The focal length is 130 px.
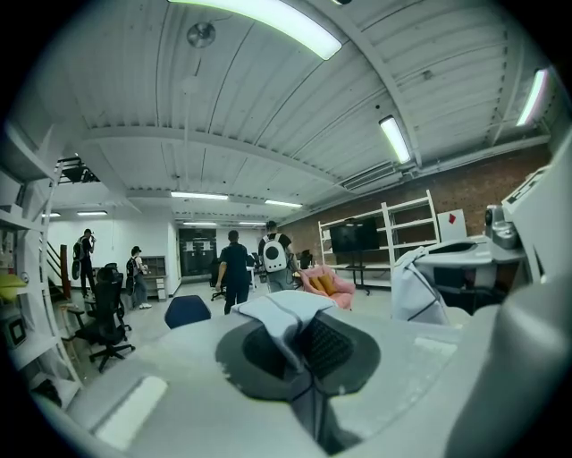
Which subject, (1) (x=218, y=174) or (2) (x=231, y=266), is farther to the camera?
(1) (x=218, y=174)

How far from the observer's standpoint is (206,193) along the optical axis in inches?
94.32

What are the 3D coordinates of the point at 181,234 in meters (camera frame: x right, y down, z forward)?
(-4.524, 0.019, 4.744)

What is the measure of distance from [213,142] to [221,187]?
1615 mm

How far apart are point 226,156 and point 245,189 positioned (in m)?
1.300

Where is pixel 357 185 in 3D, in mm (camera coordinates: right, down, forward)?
(1614, -1163, 2911)

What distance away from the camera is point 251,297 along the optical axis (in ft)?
11.205

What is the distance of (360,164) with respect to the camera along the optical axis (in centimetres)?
250.8

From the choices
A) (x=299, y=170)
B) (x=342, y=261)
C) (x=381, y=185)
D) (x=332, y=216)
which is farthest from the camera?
(x=332, y=216)

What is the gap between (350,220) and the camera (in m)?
3.154

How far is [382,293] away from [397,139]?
2870mm

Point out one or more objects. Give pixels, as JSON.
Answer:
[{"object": "tablecloth", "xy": [284, 316]}]

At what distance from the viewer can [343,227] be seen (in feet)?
10.535

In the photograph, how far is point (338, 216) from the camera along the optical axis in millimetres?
4140

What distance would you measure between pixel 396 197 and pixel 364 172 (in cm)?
109.9

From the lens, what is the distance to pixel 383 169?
2.344 metres

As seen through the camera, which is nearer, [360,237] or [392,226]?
[392,226]

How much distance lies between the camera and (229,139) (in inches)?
63.10
